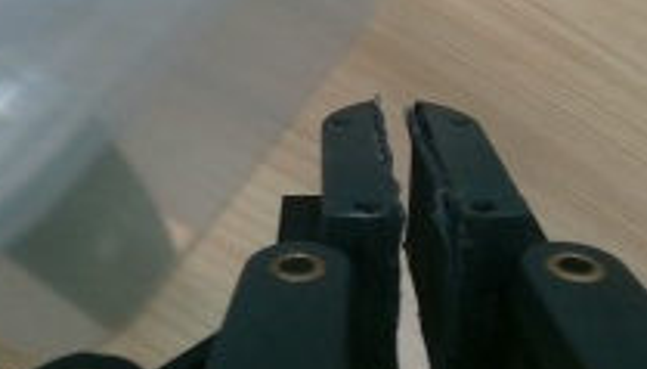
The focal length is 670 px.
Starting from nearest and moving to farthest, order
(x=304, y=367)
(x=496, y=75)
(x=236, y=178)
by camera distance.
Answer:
(x=304, y=367)
(x=236, y=178)
(x=496, y=75)

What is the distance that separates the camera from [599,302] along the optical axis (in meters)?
0.067

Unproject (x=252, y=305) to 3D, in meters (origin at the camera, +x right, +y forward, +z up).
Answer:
(-0.007, 0.068, -0.012)

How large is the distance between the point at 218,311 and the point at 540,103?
0.409ft

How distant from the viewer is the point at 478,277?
0.080 m

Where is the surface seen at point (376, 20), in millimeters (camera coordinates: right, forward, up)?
(19, 237, 59)

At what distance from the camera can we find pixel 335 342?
0.062 meters

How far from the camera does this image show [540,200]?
0.210 m

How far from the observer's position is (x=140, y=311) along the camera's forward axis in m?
0.194

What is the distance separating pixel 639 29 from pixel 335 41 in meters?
0.112

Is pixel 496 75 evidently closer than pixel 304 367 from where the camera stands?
No

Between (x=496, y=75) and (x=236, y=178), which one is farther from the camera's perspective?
(x=496, y=75)

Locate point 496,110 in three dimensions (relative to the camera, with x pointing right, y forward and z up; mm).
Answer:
(58, 223, 25)

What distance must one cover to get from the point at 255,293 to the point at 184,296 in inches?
5.16

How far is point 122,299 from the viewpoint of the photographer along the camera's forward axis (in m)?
0.194

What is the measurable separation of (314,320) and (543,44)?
198 millimetres

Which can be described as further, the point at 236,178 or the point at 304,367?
the point at 236,178

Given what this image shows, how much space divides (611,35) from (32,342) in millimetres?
213

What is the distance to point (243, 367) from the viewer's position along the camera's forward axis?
60mm

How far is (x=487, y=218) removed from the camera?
3.08 inches

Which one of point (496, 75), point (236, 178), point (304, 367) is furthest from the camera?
point (496, 75)

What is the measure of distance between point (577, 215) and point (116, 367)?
17.6 cm

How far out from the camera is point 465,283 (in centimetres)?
8.0
